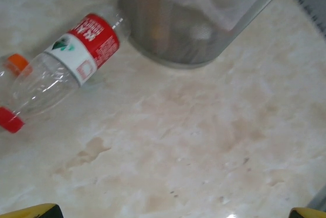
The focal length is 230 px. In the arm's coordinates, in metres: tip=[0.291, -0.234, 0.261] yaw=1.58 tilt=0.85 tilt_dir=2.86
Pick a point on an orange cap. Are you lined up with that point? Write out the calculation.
Orange cap: at (16, 64)
Spot straight below the gripper: (118, 215)
Error right in the picture: about -0.153 m
Error up in the picture: about 0.185 m
Picture right, in the arm's axes = (cos(yaw), sin(yaw)) = (cos(1.58), sin(1.58)) = (-0.009, 1.000)
Picture up, in the arm's axes = (-sin(yaw), cos(yaw)) = (-1.000, -0.009)
Move = error right * picture right + error up * picture up = -0.153 * (-0.009, 1.000) + 0.185 * (-1.000, -0.009) = (-0.184, -0.155) m
New position = tip + move = (0.291, -0.234) + (-0.184, -0.155) = (0.107, -0.389) m
Length of the move = sqrt((-0.184)^2 + (-0.155)^2) = 0.241 m
Lined up (within 0.02 m)? 0.241 >= 0.02, so no
